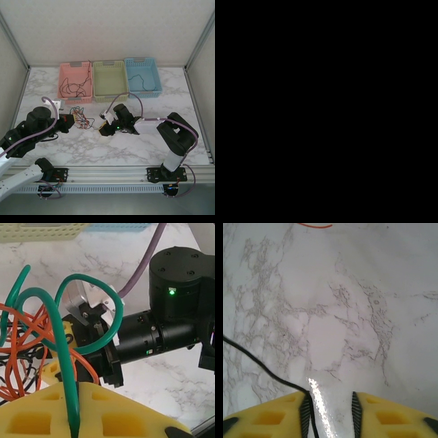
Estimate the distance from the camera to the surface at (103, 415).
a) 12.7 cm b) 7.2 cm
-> b
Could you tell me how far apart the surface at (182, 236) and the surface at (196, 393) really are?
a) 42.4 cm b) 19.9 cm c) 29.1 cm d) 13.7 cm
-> a
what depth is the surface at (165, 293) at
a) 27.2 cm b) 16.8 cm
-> a
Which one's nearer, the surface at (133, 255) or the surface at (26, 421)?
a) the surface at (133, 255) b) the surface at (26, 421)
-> b
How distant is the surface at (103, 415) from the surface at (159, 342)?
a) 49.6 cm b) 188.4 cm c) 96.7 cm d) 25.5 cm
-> d
